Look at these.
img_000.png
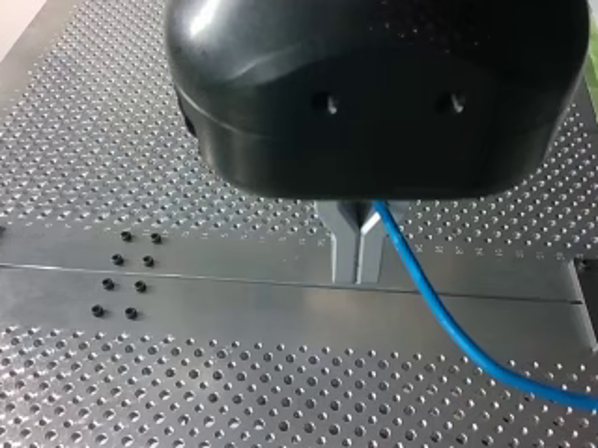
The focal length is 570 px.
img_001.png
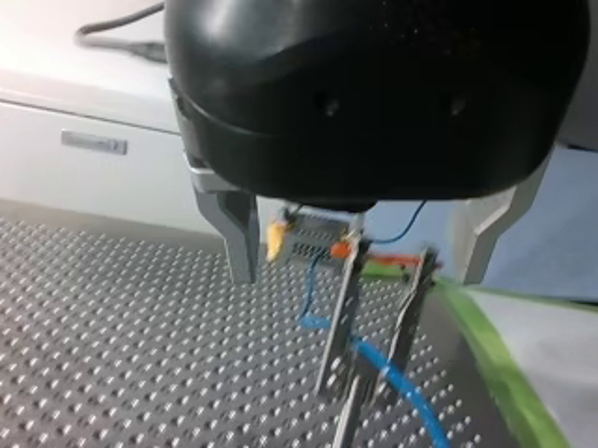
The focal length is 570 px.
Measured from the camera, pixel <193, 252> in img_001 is 60.7 cm away.
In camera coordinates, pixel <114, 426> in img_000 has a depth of 44.9 cm.
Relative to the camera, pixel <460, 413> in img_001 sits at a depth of 41.0 cm.
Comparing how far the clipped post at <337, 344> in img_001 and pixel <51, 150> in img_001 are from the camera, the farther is pixel <51, 150> in img_001.
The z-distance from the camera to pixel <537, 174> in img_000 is 64.3 cm.
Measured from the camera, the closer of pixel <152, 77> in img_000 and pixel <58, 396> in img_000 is pixel <58, 396> in img_000.
